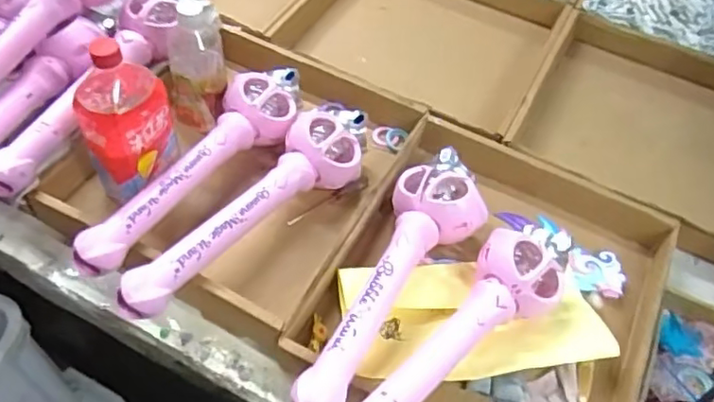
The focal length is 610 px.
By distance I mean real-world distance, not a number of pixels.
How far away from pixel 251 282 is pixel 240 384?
12.0 cm

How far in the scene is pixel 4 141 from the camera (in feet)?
2.239

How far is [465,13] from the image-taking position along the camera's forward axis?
1012 mm

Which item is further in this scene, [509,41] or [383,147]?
[509,41]

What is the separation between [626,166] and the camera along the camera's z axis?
88.9cm

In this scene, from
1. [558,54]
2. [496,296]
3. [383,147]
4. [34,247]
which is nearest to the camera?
[496,296]

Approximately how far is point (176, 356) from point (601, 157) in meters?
0.640

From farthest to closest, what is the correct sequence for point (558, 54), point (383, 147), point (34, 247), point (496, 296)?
point (558, 54) → point (383, 147) → point (34, 247) → point (496, 296)

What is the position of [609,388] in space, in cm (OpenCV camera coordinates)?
(26.9, 19.9, 64.9)

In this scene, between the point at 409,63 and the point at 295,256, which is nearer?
the point at 295,256

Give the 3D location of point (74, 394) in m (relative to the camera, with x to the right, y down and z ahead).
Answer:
(-0.453, 0.310, 0.979)

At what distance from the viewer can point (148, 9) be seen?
79.8cm

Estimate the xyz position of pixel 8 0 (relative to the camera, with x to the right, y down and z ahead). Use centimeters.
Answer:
(-43.6, -25.0, 75.5)

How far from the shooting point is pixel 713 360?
662mm

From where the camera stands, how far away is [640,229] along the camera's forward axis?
75.7 centimetres

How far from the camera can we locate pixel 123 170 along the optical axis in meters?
0.685

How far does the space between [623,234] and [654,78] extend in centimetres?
30.3

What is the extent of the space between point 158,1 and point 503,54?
516 mm

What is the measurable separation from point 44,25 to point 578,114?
73.0 centimetres

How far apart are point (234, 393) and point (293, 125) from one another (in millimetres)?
317

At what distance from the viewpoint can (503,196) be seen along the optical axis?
2.701 ft

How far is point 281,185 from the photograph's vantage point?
0.695m

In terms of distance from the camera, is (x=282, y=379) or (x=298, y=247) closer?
(x=282, y=379)
